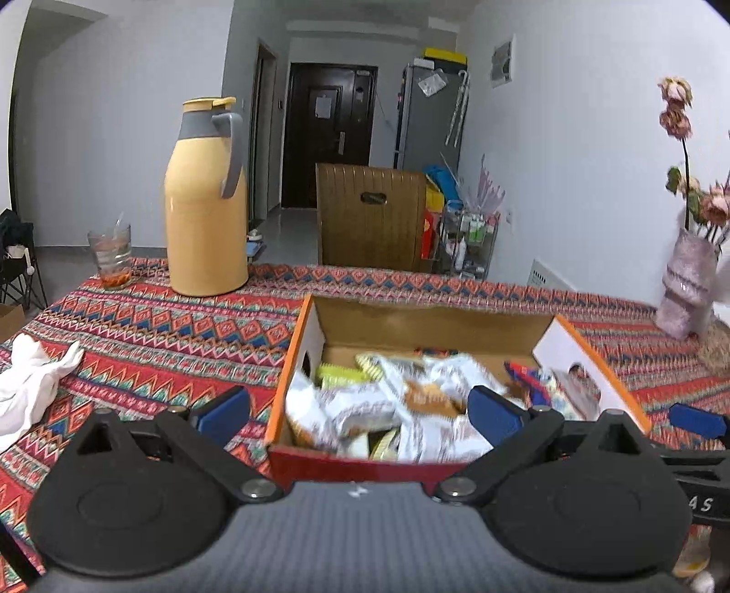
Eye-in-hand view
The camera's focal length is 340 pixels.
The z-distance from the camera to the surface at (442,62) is 2.40 m.
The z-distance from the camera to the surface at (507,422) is 0.10 m.
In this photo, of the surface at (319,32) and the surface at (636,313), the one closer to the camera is the surface at (636,313).
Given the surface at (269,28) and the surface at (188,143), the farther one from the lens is the surface at (269,28).
